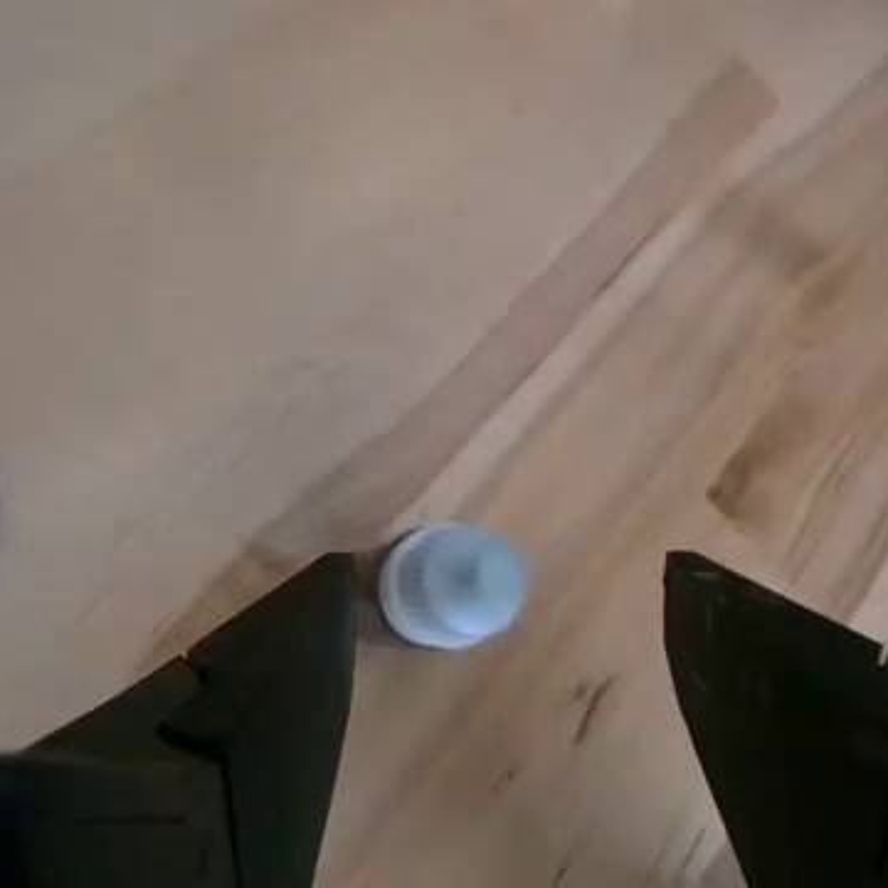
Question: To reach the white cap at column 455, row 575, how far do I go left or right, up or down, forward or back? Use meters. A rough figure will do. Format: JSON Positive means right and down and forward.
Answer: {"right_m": -0.01, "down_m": 0.00, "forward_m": 0.00}

